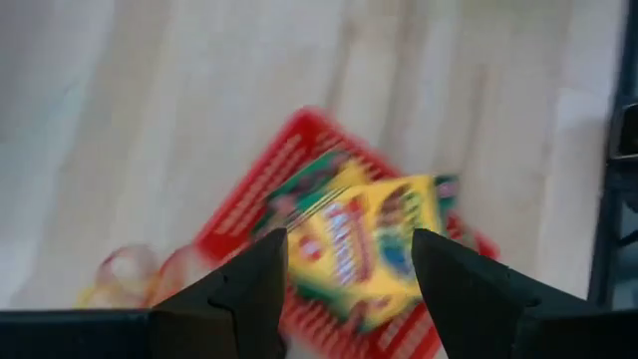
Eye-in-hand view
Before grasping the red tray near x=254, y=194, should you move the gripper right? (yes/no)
No.

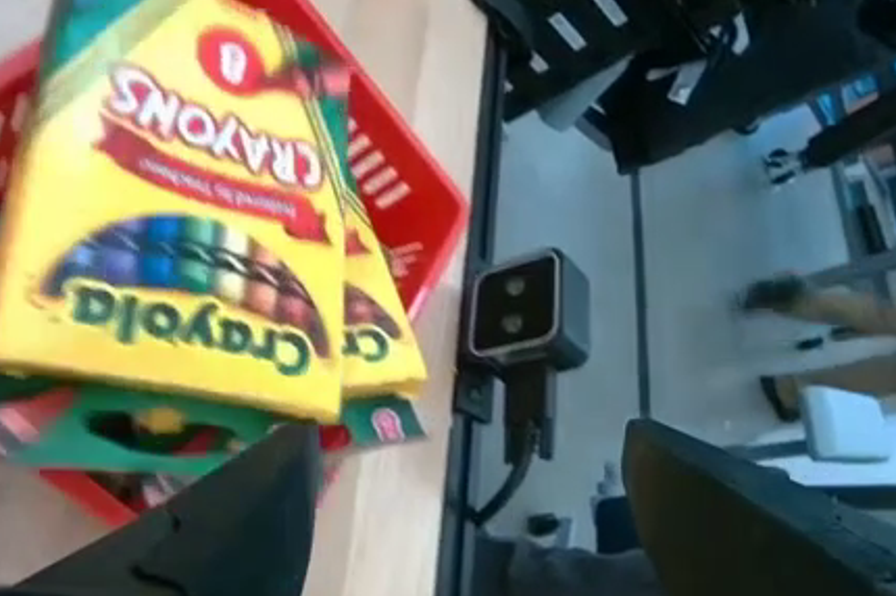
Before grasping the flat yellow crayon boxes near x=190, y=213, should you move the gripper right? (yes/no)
No.

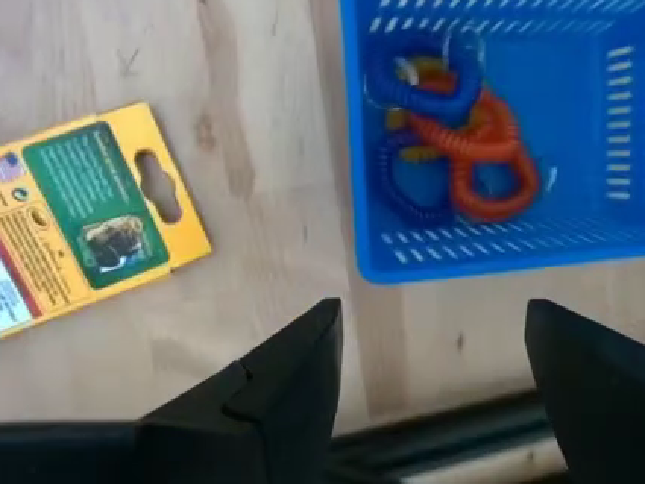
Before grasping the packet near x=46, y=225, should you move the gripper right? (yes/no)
No.

